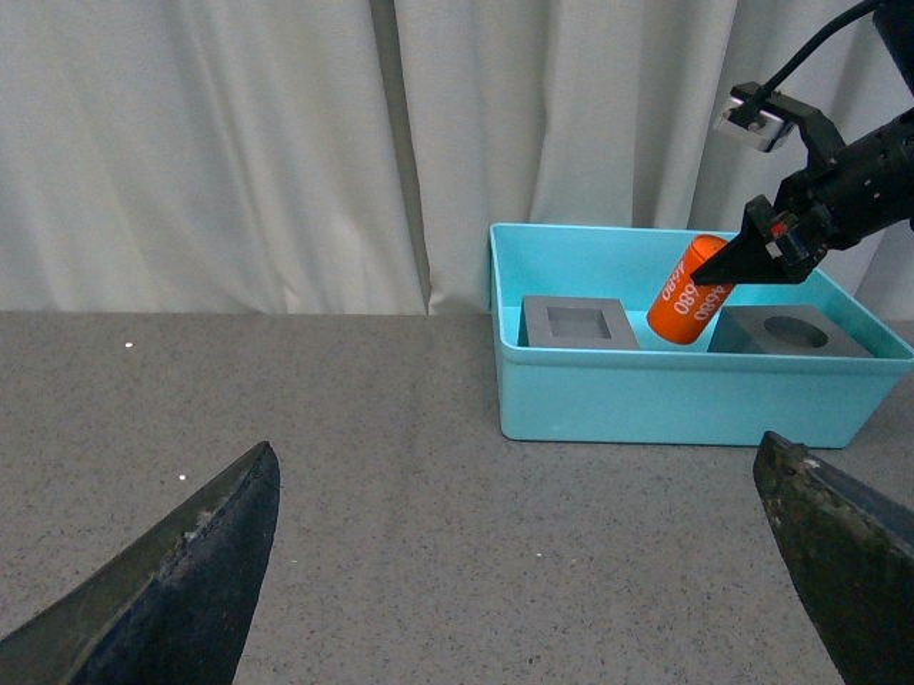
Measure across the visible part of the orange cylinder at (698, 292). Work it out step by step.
Real size ≈ 4.9 cm
Edge pixels: (670, 274), (721, 306)
Size in the image = sqrt((721 - 670)^2 + (306 - 274)^2) = 60 px
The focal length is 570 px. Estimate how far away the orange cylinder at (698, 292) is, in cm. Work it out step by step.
Depth = focal length * real size / size in the image = 570 * 4.9 / 60 = 46.5 cm
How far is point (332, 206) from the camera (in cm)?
58.8
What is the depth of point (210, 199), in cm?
57.9
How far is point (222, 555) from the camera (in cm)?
7.8
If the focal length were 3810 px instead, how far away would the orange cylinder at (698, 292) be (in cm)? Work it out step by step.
Depth = focal length * real size / size in the image = 3810 * 4.9 / 60 = 311.1 cm
